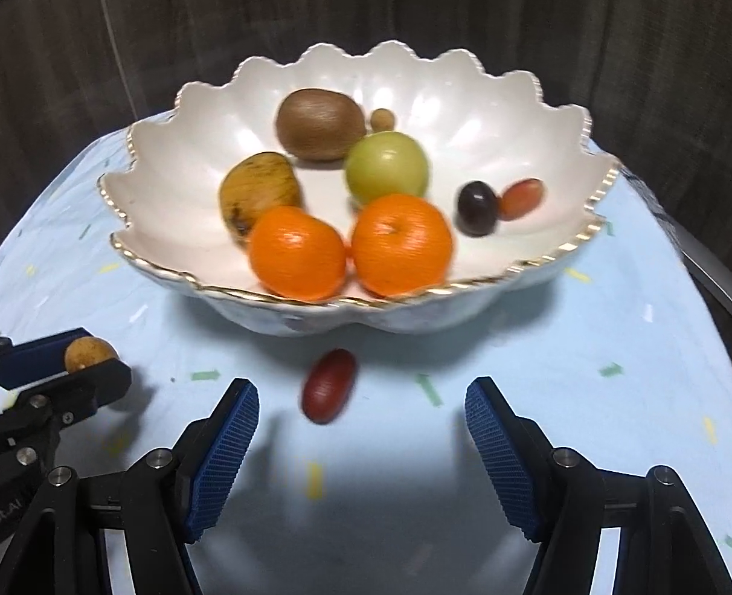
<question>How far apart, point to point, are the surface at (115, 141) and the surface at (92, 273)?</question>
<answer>22.5 cm</answer>
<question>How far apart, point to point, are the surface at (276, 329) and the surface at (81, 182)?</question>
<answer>31.1 cm</answer>
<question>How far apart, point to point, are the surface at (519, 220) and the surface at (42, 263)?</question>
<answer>33.9 cm</answer>
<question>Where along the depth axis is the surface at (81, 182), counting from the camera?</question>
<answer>27.3 cm</answer>
